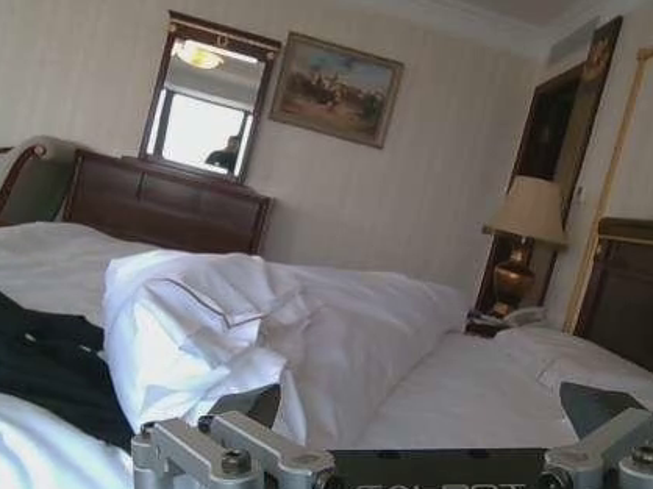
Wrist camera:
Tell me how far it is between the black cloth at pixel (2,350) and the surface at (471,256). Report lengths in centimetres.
358 cm

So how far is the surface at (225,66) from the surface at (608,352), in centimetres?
293 cm

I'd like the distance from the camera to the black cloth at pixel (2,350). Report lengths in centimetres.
82 cm

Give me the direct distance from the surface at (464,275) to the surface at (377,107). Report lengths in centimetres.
127 cm

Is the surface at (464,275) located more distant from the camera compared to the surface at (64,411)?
yes

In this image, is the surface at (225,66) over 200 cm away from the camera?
yes

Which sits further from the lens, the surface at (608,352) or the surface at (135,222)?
the surface at (135,222)

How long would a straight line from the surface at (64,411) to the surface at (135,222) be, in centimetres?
303 cm

